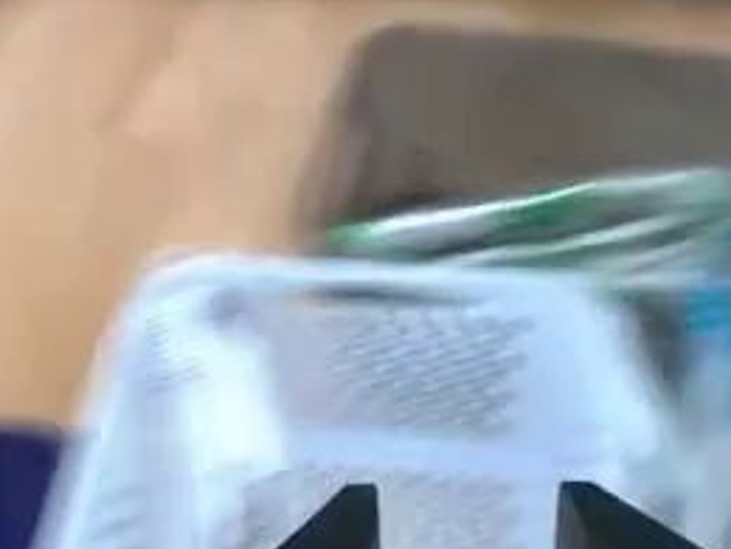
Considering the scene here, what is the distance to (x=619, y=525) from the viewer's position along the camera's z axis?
90 millimetres

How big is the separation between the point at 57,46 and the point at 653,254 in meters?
0.341

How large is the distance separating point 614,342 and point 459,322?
0.052m

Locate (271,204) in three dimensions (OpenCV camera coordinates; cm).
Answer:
(-4.4, -3.2, 43.1)

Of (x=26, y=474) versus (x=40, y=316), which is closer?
(x=26, y=474)

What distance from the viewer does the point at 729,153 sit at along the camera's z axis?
0.392 meters

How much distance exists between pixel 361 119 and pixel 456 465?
0.471 feet

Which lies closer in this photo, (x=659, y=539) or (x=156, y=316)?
(x=659, y=539)

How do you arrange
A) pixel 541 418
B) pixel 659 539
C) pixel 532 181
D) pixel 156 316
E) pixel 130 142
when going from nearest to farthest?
pixel 659 539 < pixel 156 316 < pixel 541 418 < pixel 532 181 < pixel 130 142

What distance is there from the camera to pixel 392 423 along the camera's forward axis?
0.330m

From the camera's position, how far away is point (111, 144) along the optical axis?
0.460 metres

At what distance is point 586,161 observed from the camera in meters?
0.414

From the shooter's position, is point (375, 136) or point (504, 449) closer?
point (504, 449)

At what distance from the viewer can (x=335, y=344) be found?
0.305 m

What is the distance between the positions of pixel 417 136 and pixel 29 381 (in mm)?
196

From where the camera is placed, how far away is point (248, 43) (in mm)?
517

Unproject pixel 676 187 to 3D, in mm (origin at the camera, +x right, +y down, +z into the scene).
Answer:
(130, -36, 383)

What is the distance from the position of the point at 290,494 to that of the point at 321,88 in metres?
0.242

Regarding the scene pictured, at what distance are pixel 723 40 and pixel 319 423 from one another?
0.335m

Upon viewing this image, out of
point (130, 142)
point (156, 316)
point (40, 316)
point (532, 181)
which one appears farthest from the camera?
point (130, 142)

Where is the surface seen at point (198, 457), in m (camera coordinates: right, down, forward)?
(-0.057, 0.062, 0.306)

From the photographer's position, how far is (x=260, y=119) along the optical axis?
471mm

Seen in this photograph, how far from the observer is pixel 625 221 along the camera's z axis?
0.379m
